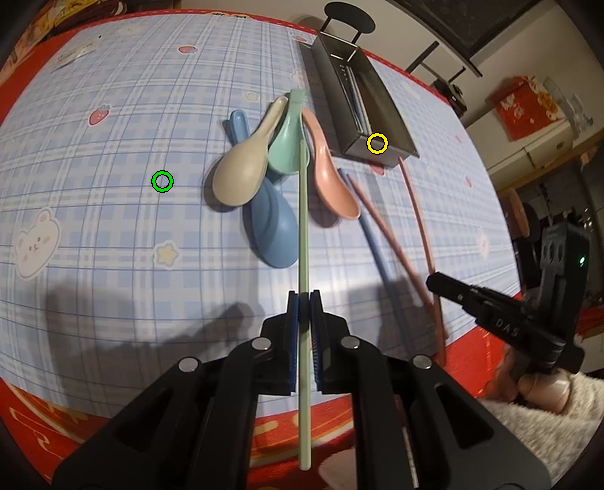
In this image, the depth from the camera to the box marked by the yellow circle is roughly 22 centimetres.
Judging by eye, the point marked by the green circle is 16 centimetres from the camera.
